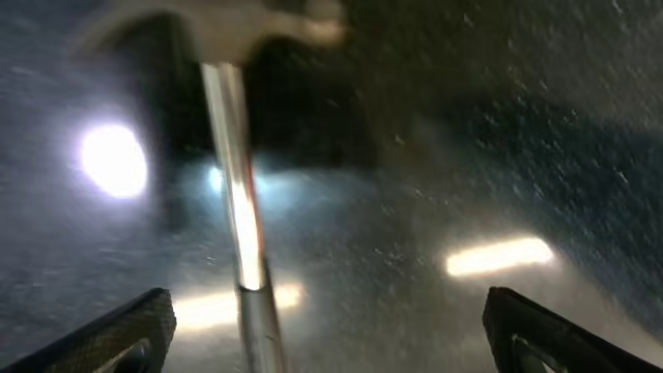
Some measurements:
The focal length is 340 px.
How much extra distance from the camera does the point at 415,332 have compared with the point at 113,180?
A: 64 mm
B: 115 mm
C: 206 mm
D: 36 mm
A
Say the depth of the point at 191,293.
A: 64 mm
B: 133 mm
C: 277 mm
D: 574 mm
B
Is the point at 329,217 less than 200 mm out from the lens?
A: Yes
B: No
A
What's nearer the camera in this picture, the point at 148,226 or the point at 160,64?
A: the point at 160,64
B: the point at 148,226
A
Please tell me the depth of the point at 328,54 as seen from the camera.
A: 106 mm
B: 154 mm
A
